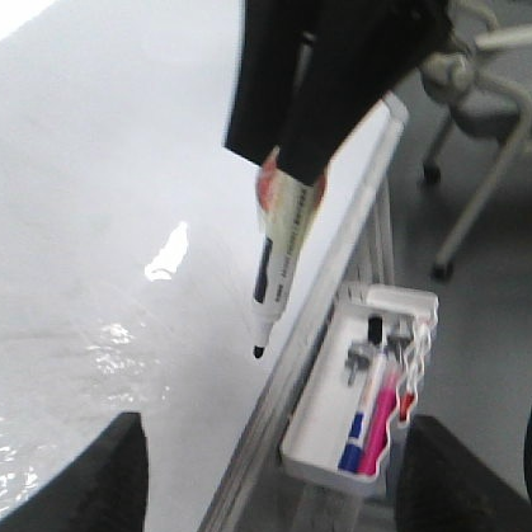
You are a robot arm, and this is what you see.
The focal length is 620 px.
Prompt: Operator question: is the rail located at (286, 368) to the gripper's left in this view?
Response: nope

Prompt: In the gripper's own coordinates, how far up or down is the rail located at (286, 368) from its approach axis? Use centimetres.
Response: 12.5 centimetres down

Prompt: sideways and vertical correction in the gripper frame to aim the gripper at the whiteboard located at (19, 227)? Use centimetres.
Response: 13.3 centimetres to the left and 2.1 centimetres down

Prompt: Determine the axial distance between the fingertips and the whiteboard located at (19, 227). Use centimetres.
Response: 23.1 centimetres

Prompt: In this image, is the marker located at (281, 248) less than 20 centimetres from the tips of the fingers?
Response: yep

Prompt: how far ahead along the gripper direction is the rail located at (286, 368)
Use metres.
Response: 0.262 metres

